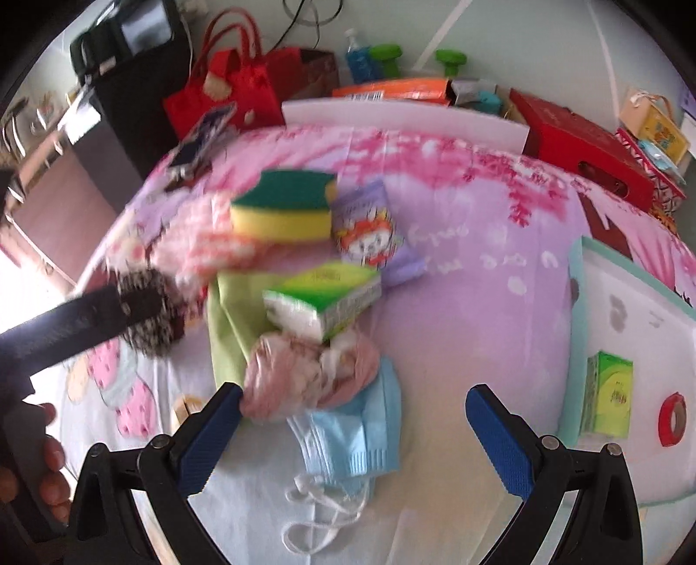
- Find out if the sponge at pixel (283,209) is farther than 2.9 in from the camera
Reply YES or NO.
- YES
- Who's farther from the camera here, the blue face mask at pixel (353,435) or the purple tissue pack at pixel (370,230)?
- the purple tissue pack
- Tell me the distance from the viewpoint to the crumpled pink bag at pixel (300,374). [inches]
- around 4.6 in
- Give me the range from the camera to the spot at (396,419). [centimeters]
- around 13.4 cm
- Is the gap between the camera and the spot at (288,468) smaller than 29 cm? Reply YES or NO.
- YES
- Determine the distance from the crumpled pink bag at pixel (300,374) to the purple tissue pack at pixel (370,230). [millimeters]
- around 125 mm
